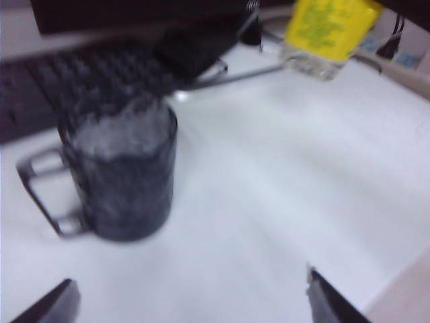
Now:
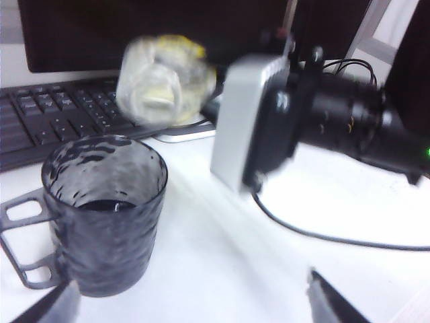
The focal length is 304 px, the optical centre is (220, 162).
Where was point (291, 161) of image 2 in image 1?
[309, 109]
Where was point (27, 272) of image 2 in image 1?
[59, 223]
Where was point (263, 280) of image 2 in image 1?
[279, 224]
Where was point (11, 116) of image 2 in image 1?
[29, 82]
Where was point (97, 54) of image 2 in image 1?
[103, 11]
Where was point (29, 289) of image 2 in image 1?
[61, 239]
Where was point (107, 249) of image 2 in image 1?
[127, 196]
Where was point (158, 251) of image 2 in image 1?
[177, 200]
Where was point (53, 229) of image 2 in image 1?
[76, 180]
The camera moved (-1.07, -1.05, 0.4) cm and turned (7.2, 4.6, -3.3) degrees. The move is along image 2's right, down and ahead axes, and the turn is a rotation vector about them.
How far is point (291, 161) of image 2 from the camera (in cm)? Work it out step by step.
Match in image 1: (309, 109)
Lens distortion: small
Without the rotation = (309, 109) rotated by (-7.2, -4.6, 3.3) degrees = (284, 153)
Shift in y = 153 - 161 = -8 px, too small to triangulate
Depth ≈ 43.5 cm
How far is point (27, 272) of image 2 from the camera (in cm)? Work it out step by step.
Match in image 1: (59, 223)
Lens distortion: small
Without the rotation = (59, 223) rotated by (-7.2, -4.6, 3.3) degrees = (15, 257)
Shift in y = 257 - 272 = -15 px
Pixels from centre = 257 - 162 = 95 px
Depth = (focal length × move down - pixels from centre × move ahead) / shift = (304 × (-1.05) - 95 × 0.4) / (-15) = (-319.2 - 38) / (-15) = -357.2 / (-15) = 23.8 cm
